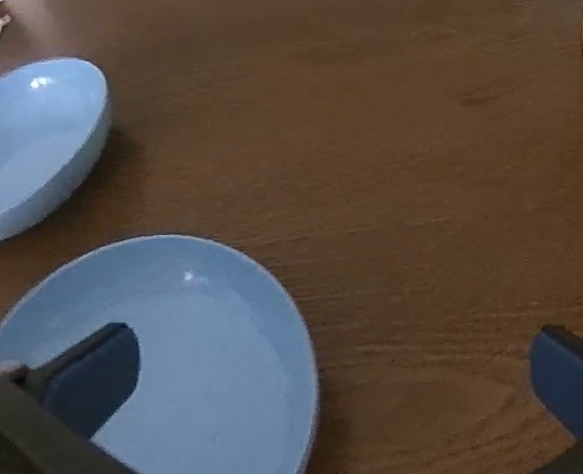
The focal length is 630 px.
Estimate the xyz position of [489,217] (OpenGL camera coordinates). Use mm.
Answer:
(87, 8, -267)

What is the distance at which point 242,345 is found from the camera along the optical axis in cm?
23.7

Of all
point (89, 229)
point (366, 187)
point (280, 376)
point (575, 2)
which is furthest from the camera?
point (575, 2)

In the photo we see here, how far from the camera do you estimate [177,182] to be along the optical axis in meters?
0.331

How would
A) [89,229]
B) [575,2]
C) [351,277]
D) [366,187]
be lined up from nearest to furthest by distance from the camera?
1. [351,277]
2. [366,187]
3. [89,229]
4. [575,2]

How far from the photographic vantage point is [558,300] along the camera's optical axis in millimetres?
233

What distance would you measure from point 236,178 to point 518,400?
179 millimetres

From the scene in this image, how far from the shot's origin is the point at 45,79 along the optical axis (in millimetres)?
382

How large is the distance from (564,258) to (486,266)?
3.4 cm

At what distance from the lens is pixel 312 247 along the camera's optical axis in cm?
28.2

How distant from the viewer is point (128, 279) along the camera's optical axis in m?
0.262

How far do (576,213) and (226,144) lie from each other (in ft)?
0.610

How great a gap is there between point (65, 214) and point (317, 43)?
18.6cm

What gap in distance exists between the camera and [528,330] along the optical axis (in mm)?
229

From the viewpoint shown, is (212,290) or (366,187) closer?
(212,290)

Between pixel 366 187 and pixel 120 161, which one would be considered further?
pixel 120 161

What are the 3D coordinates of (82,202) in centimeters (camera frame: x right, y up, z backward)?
(-11.7, 1.8, -33.9)

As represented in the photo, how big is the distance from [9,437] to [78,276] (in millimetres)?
197

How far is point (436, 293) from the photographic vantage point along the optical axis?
25.0cm

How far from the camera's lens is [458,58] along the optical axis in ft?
1.120

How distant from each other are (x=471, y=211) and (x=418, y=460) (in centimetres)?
11.6

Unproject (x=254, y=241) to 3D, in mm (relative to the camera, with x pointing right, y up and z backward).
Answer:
(-17, -2, -292)
